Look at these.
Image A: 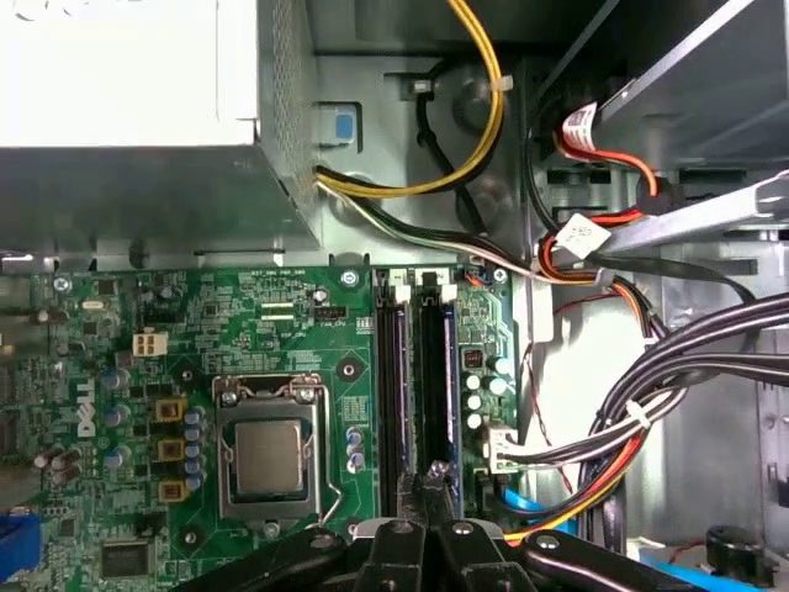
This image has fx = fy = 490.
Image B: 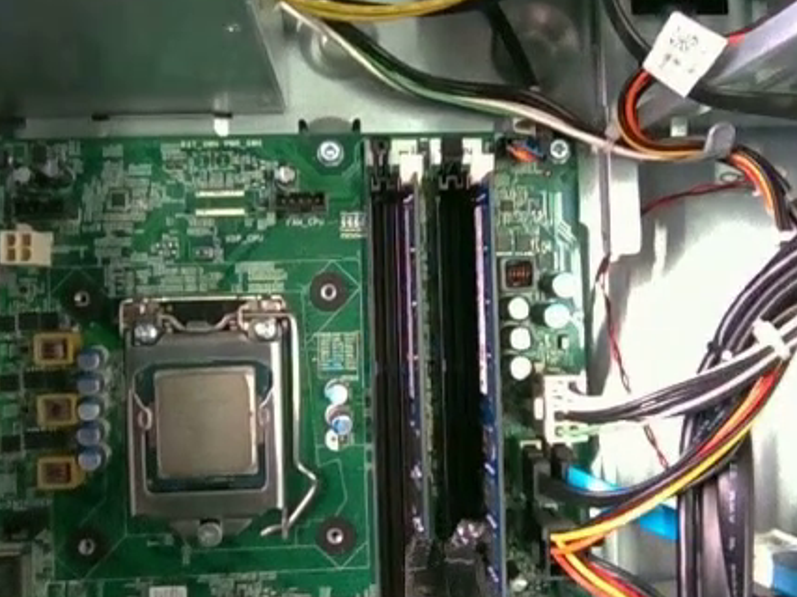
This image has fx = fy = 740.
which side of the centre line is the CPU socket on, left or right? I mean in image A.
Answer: left
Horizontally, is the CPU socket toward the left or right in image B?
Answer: left
